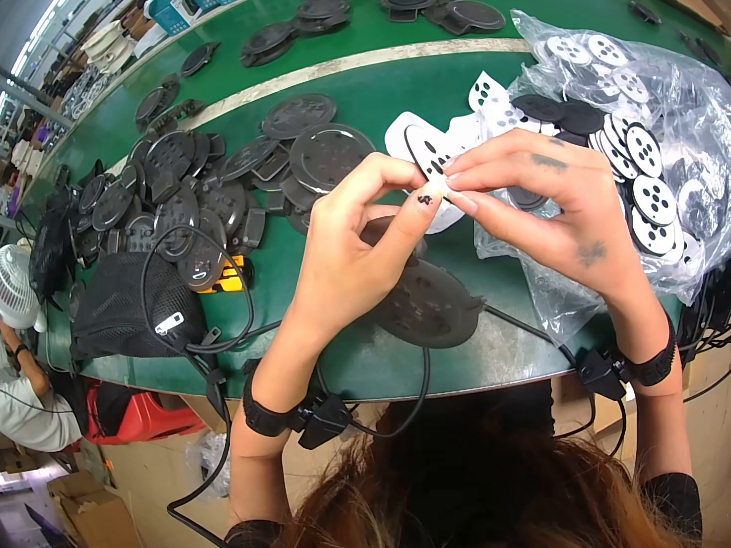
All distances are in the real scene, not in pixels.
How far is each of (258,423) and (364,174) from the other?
0.710 ft

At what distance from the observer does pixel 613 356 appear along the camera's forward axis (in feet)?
0.67

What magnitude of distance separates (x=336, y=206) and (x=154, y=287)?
266 millimetres

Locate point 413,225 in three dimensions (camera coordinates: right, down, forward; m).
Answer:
(0.025, -0.025, 0.157)

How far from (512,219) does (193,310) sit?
32.0 centimetres

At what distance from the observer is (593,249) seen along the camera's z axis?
0.12 meters

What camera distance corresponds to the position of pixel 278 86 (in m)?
0.36

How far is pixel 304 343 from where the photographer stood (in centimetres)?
18.7

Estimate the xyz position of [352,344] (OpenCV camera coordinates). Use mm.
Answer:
(-13, 69, 291)

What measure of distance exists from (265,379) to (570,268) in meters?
0.22

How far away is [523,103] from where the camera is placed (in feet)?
0.89

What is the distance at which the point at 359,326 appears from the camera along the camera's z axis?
291 mm

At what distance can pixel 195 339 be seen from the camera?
297 mm

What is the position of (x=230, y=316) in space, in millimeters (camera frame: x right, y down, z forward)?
(-157, 49, 328)

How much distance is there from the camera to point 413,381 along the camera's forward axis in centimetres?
26.5

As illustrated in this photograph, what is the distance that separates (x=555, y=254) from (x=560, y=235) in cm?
1.0

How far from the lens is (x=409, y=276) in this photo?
0.19m
